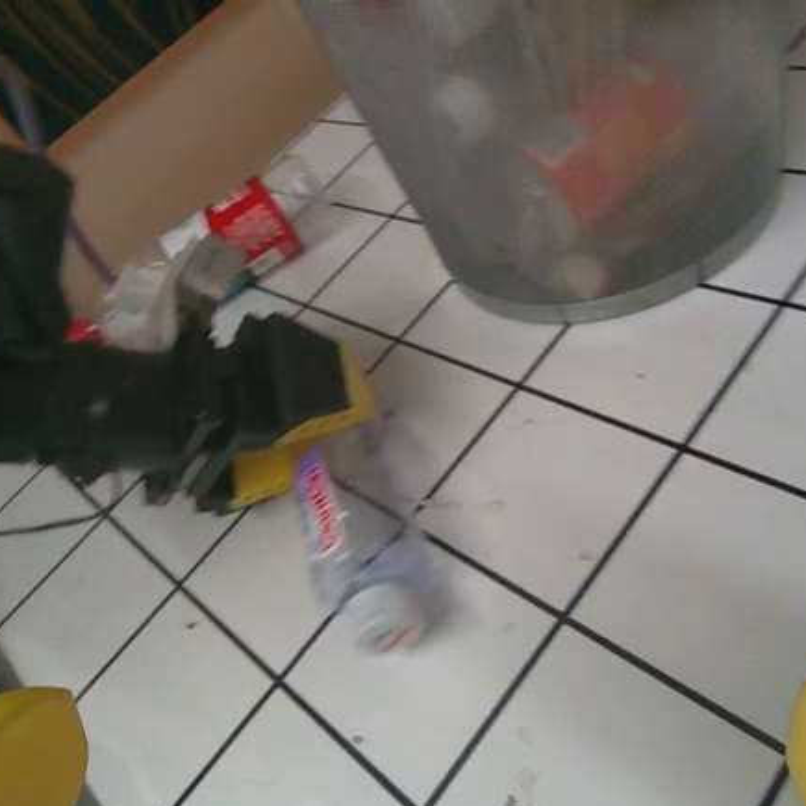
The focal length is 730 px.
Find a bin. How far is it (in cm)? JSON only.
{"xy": [586, 149], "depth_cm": 32.8}
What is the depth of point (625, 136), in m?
0.33
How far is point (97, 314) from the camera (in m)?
0.56
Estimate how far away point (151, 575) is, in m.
0.43
